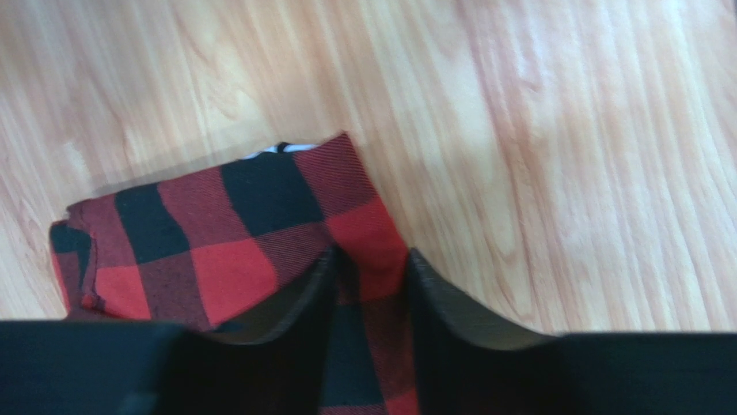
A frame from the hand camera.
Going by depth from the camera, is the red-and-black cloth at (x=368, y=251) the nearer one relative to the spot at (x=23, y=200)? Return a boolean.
true
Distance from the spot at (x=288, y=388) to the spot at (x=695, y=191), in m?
approx. 0.130 m
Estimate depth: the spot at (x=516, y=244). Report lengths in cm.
approx. 13.7 cm
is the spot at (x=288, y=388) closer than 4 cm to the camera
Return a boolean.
false
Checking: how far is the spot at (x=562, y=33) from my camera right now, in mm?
approx. 117 mm
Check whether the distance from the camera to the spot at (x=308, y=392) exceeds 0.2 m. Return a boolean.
false
